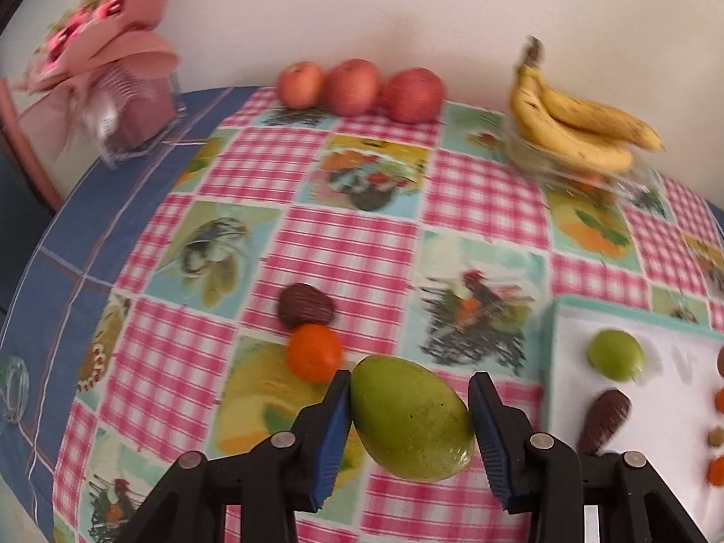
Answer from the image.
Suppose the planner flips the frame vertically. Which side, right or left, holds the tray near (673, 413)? Right.
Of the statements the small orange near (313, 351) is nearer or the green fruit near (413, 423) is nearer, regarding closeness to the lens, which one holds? The green fruit is nearer.
